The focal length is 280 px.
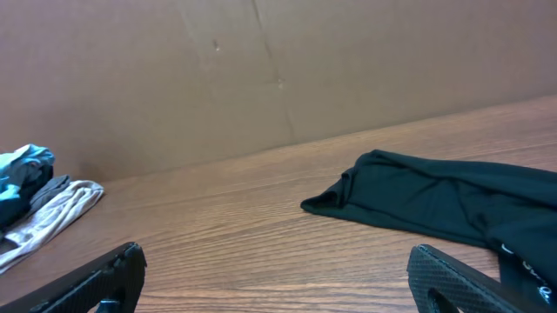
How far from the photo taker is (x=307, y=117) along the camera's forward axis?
623 mm

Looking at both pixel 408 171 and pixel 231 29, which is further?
pixel 231 29

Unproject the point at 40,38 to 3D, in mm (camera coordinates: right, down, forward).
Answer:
(-515, -255, 612)

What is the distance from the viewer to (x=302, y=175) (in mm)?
520

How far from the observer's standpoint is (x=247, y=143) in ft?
2.207

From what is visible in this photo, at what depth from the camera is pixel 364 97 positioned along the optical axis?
587mm

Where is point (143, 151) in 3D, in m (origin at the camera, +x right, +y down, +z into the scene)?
(-0.342, -0.009, 0.726)

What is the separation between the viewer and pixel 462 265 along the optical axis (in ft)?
0.243

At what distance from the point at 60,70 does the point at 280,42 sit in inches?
20.21

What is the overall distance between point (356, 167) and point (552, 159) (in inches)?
9.85

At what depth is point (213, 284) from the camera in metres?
0.345

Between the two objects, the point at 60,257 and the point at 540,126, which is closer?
the point at 540,126

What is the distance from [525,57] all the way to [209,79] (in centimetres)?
61.0

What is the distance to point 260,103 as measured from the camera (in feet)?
2.043

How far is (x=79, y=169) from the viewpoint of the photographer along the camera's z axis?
0.784 metres

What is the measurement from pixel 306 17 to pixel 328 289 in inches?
18.34

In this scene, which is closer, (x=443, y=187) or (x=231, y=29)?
(x=443, y=187)

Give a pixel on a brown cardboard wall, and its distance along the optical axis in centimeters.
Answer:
(261,78), 59.6 centimeters
